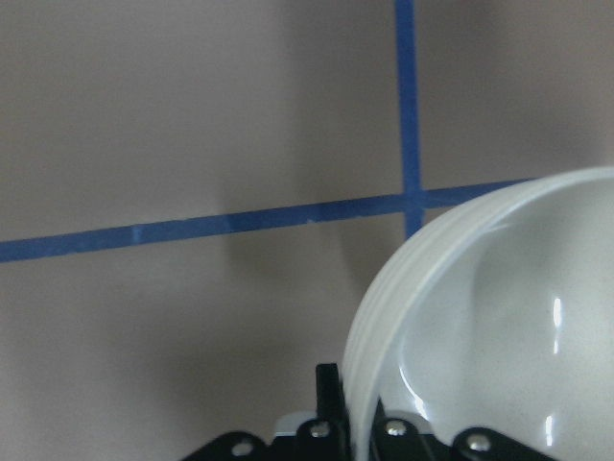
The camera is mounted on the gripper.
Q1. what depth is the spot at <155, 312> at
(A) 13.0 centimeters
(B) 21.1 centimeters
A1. B

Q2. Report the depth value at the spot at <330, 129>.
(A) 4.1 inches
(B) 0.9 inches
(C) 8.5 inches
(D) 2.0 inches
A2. C

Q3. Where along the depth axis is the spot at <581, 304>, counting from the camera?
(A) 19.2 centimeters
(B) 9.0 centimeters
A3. A

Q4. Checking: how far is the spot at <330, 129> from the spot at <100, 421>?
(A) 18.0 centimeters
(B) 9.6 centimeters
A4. A

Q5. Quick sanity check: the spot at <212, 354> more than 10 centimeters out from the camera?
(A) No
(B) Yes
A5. B

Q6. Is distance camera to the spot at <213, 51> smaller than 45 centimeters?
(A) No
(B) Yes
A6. B

